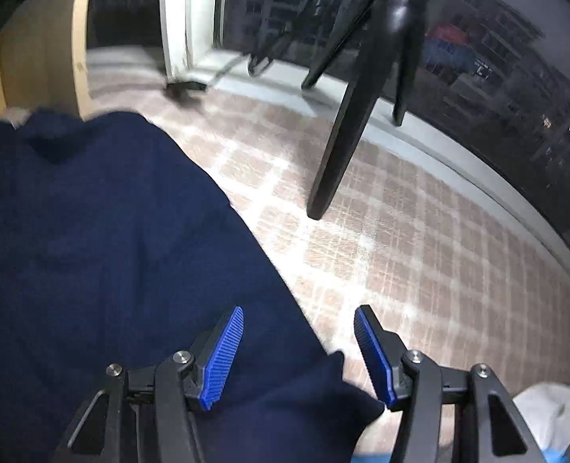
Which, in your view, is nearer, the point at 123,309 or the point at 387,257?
the point at 123,309

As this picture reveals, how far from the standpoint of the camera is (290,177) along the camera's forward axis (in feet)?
0.69

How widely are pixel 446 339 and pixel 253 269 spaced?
6.80 inches

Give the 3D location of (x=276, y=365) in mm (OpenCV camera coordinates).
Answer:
(-6, 80, 133)

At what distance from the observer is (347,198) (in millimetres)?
210

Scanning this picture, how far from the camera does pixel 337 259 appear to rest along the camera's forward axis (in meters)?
0.18

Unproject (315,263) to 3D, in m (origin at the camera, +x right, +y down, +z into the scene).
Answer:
(0.023, 0.023, 0.179)

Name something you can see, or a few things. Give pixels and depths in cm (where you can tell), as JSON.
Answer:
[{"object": "checked bed cover", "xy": [417, 259], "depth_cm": 19.3}, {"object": "black tripod leg", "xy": [349, 119]}, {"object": "window", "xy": [516, 79]}]

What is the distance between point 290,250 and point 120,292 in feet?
0.42

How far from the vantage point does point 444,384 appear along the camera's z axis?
0.184 feet

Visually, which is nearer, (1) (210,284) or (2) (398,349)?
(2) (398,349)

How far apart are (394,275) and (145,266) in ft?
0.62

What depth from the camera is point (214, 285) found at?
150 millimetres

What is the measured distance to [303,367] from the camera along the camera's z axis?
0.440 ft

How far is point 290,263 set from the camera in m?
0.18

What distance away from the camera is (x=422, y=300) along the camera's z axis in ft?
0.58

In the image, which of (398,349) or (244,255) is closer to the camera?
(398,349)

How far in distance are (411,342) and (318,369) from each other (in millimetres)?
81
